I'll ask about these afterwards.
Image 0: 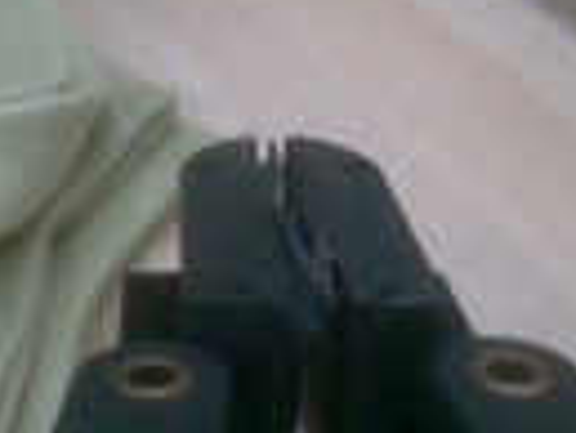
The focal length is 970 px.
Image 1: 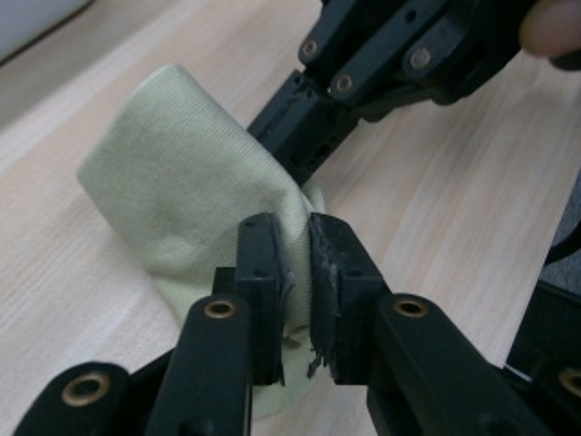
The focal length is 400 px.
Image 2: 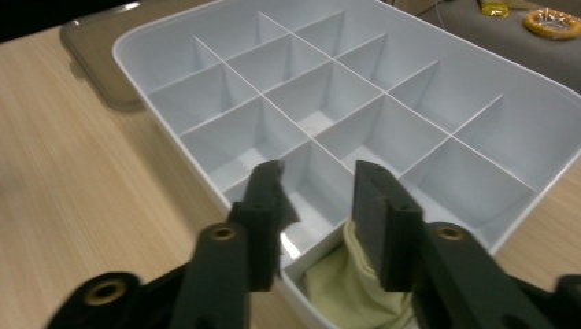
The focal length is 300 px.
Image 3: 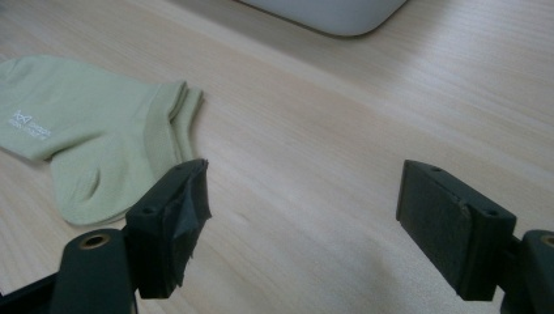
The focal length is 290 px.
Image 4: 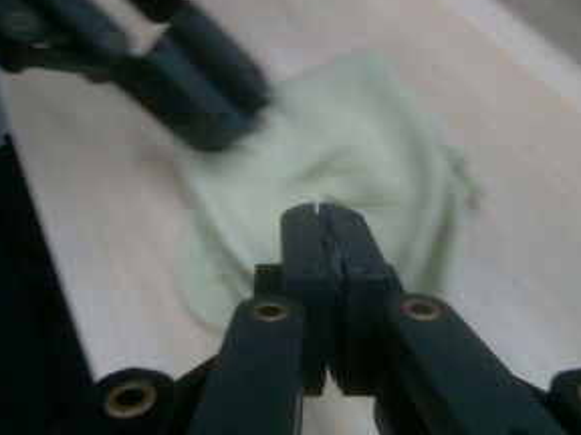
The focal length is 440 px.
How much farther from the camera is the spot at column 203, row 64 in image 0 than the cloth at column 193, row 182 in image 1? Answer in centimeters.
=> 9.1
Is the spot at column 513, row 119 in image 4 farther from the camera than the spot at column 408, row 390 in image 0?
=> yes
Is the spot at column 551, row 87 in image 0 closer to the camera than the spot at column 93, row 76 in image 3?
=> yes
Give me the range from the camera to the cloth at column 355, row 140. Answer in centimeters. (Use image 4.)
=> 15.5
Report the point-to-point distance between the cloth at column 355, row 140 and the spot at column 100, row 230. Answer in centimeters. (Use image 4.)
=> 9.9
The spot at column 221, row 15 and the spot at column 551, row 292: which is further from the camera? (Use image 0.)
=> spot at column 221, row 15
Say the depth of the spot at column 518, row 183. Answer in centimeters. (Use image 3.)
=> 13.7
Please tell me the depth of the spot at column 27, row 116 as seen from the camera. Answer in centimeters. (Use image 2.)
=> 30.7
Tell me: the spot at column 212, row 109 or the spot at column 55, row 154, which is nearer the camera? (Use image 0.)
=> spot at column 55, row 154
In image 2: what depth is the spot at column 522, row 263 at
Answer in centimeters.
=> 21.4
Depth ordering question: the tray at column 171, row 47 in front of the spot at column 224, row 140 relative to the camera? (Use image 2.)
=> no
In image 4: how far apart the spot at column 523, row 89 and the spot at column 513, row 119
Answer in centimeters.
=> 1.6
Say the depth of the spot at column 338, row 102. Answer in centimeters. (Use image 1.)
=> 11.9
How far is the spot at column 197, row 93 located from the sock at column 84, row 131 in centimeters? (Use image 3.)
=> 7.9
